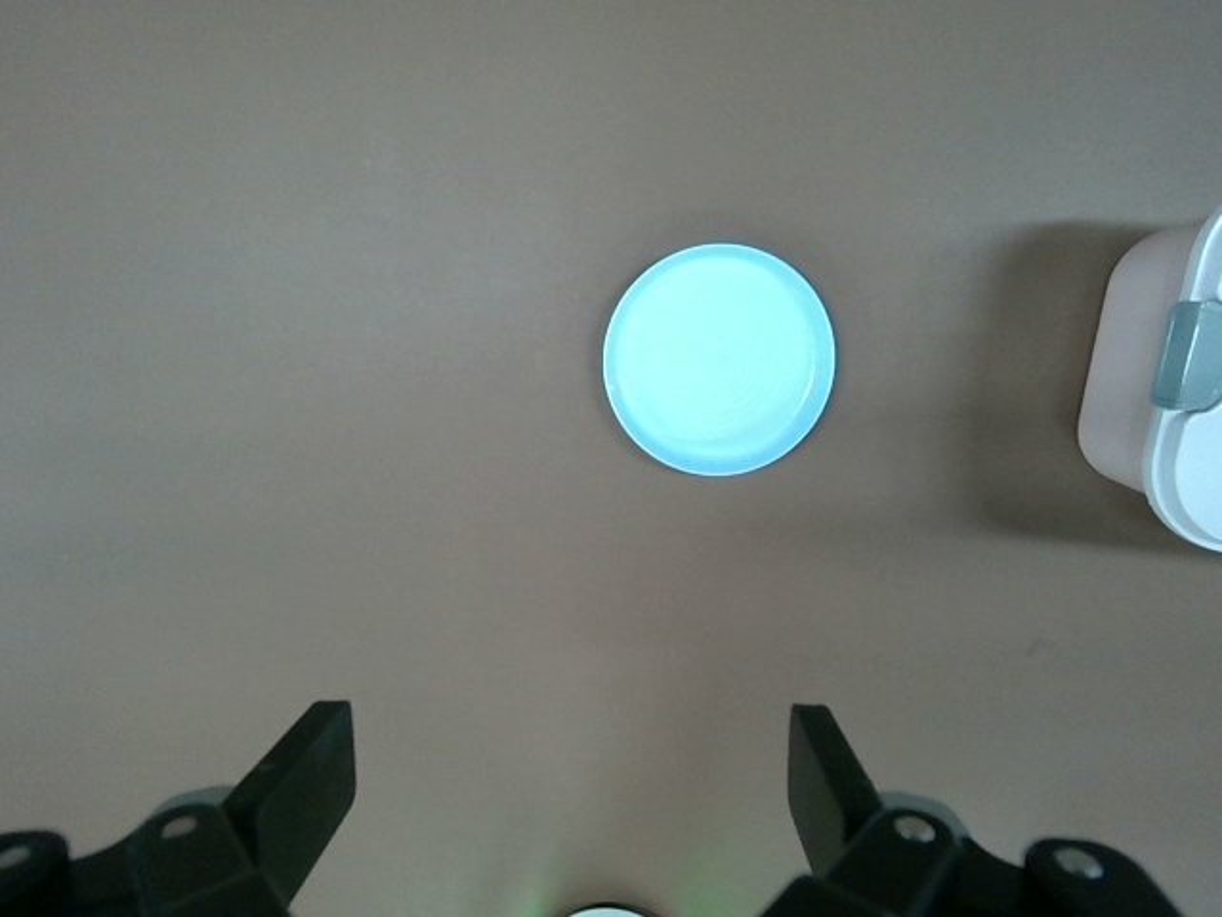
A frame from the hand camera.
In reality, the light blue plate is 186 mm wide.
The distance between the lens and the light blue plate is 607 mm.
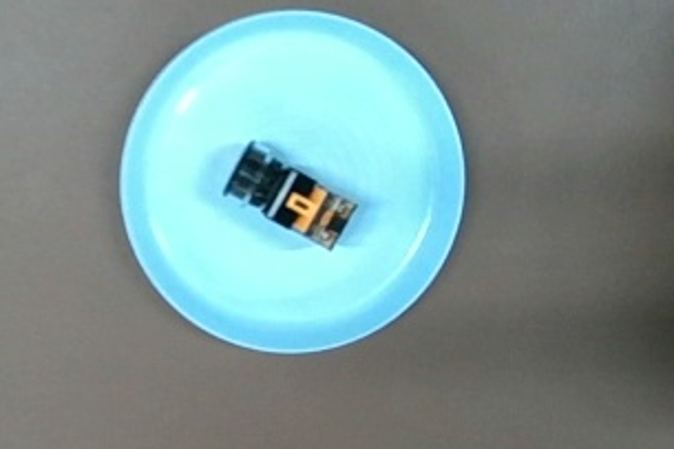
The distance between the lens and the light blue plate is 465 mm.
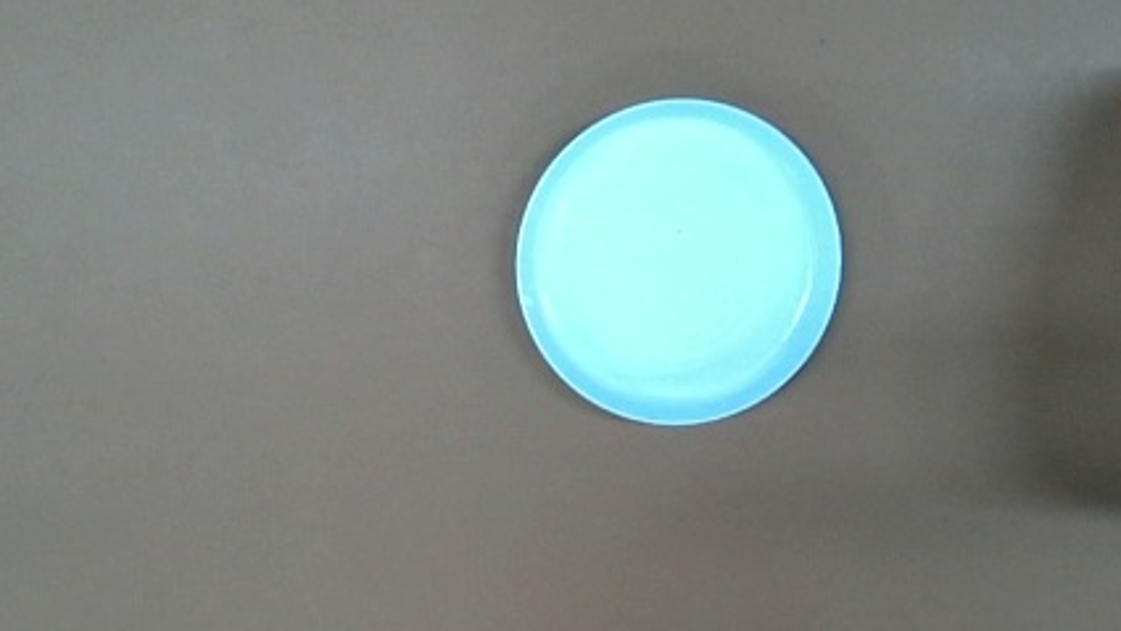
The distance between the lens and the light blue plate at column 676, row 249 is 598 mm.
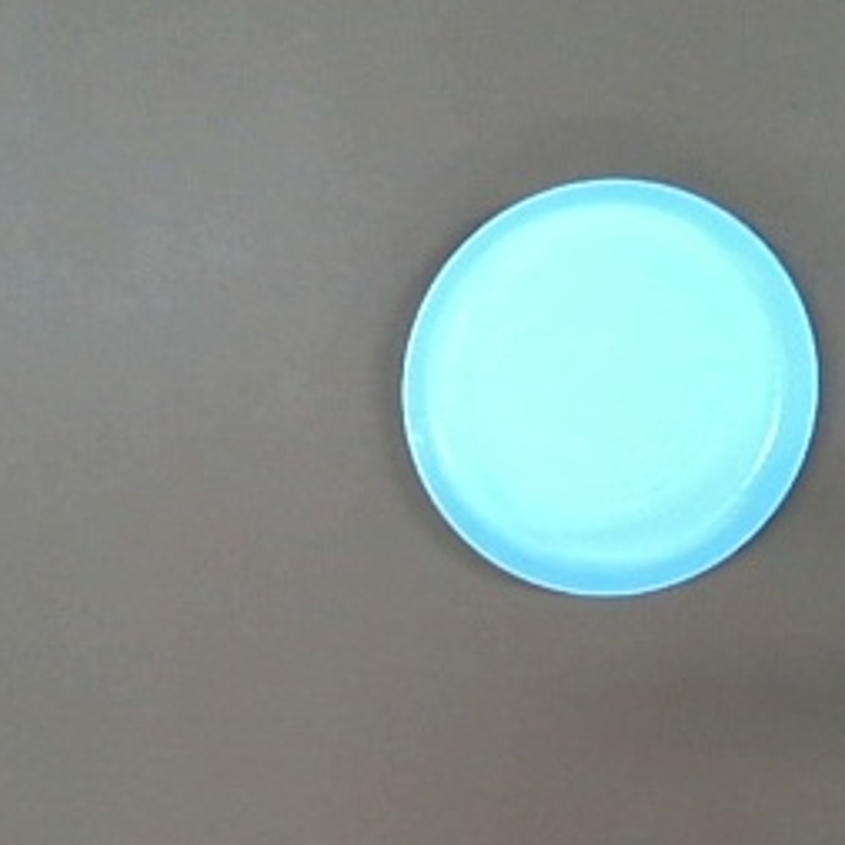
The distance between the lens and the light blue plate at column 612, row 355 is 591 mm.
